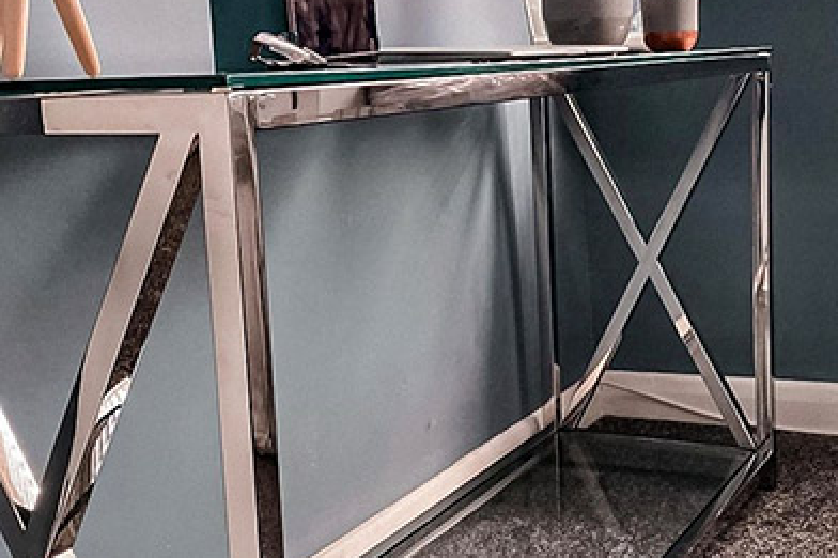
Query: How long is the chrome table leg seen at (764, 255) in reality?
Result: ~2.3 feet
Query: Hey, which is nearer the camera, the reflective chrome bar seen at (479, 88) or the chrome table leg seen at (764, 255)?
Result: The reflective chrome bar
